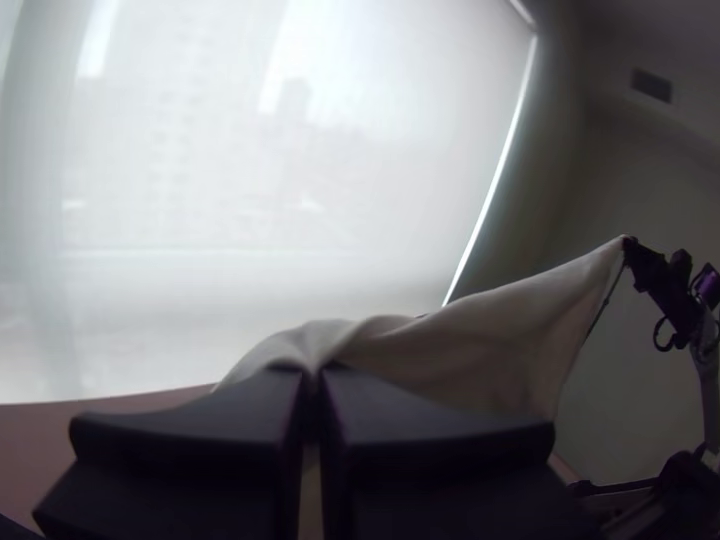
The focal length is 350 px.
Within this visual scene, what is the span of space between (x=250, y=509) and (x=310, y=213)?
0.731m

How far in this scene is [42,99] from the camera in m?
0.301

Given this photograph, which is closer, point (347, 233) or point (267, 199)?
point (267, 199)

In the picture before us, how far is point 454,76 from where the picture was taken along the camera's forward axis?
2.667ft

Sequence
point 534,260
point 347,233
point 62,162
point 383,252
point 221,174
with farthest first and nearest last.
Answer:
1. point 534,260
2. point 383,252
3. point 347,233
4. point 221,174
5. point 62,162

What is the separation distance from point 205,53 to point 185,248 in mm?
361

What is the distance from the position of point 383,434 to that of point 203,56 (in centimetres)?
60.4

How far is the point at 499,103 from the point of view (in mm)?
990

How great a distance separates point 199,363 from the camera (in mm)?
726

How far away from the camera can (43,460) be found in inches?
11.96

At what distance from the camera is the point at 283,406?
59 mm

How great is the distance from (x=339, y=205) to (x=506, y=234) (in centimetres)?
93.8

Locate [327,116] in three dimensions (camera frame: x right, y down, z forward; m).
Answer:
(-0.058, -0.313, 0.652)

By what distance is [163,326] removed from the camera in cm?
62.6

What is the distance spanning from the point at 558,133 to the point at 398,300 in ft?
3.733

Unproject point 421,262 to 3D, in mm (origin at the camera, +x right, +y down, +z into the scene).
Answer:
(198, -24, 1098)

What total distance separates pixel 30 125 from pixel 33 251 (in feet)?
0.715

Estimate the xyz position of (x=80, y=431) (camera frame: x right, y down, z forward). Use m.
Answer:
(-0.038, 0.023, 0.032)

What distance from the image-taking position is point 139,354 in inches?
24.06

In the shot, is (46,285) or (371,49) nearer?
(46,285)

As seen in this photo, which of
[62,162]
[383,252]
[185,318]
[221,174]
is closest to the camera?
[62,162]

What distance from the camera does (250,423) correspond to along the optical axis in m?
0.047

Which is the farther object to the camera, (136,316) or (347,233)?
(347,233)
